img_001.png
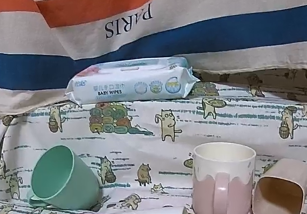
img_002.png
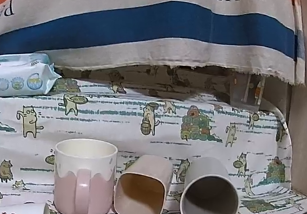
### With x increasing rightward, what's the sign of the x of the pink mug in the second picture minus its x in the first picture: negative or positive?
negative

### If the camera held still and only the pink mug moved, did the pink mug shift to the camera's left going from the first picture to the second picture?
yes

